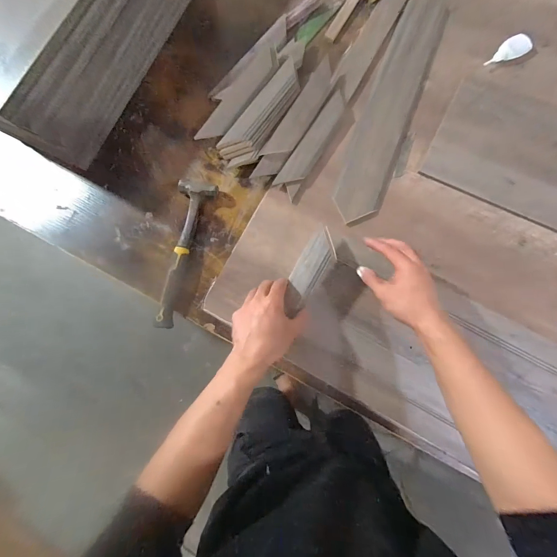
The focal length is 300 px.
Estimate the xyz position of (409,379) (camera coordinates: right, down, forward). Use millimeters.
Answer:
(212, 164, 511)

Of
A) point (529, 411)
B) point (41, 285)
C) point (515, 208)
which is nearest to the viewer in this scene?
point (529, 411)

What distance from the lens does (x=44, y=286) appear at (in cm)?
180.4

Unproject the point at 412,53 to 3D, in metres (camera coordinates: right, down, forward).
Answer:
(0.257, -0.435, 0.574)

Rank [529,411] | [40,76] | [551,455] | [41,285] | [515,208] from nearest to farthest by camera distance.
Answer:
1. [551,455]
2. [40,76]
3. [529,411]
4. [515,208]
5. [41,285]

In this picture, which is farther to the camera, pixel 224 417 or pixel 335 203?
pixel 335 203

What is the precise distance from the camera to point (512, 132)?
1.775 ft

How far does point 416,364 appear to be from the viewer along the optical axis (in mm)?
512

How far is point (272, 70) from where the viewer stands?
0.555 meters

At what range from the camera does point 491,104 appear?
552 mm

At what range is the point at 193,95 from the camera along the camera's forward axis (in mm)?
593

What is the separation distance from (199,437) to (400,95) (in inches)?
25.89

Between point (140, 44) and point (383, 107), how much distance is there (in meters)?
0.490

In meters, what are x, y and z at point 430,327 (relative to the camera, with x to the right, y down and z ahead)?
(0.193, 0.062, 0.399)

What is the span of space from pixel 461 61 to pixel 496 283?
431mm

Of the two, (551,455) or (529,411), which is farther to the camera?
(529,411)

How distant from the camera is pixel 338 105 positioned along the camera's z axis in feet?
1.859

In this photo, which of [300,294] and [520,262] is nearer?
[300,294]

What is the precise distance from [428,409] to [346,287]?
0.740 ft

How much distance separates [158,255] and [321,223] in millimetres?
314

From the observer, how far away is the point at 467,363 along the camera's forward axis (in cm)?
37.5

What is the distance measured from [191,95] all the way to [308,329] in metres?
0.524

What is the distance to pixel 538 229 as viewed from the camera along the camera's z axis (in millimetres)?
549
